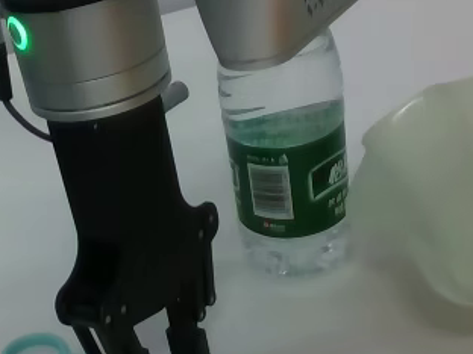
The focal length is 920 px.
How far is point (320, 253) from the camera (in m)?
0.476
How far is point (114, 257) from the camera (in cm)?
36.1
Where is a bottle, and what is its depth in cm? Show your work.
Pixel: (282, 111)
Opposite edges: (231, 165), (345, 148)
Size in pixels = √((345 − 231)² + (165 − 148)²) = 115 px
Actual size ≈ 5.6 cm
Distance from the camera = focal length × actual size / size in pixels = 920 × 5.6 / 115 = 44.8 cm
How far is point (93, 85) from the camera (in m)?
0.326
